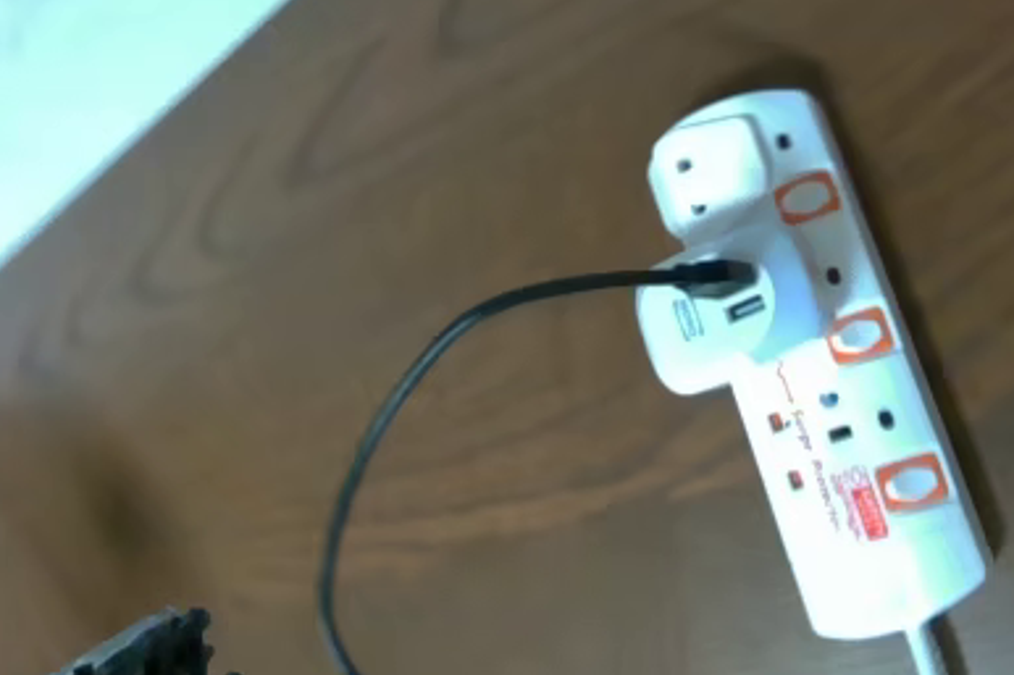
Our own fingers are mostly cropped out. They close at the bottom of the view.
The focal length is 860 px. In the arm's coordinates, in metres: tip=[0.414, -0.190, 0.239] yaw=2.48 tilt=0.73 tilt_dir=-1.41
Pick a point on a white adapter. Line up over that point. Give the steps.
White adapter: pixel (692, 326)
Going straight down, the gripper lands at: (983, 468)
Gap right in the picture ≈ -0.087 m
Gap up in the picture ≈ 0.049 m
Picture right, in the arm's axes = (cos(yaw), sin(yaw)) = (cos(2.48), sin(2.48)) = (-0.789, 0.614)
Picture up, in the arm's axes = (-sin(yaw), cos(yaw)) = (-0.614, -0.789)
Move = gap right × picture right + gap up × picture up = -0.087 × (-0.789, 0.614) + 0.049 × (-0.614, -0.789) = (0.039, -0.092) m
Goal = tip + move = (0.414, -0.190) + (0.039, -0.092) = (0.453, -0.282) m
Length of the move = √(0.039² + (-0.092)²) = 0.100 m
Already lined up (within 0.02 m)? 0.100 ≥ 0.02, so no
